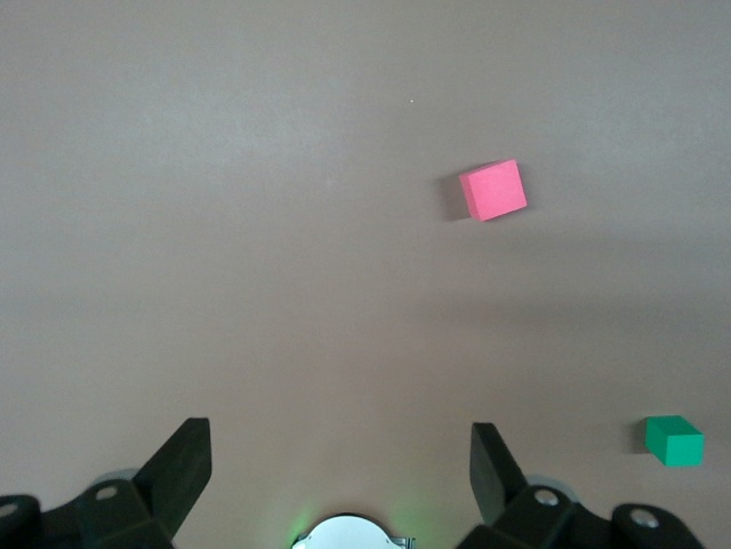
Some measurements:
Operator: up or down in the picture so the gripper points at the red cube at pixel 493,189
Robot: Up
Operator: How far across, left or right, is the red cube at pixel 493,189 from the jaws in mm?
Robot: Right: 161 mm
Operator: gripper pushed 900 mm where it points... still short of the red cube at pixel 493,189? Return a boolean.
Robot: False
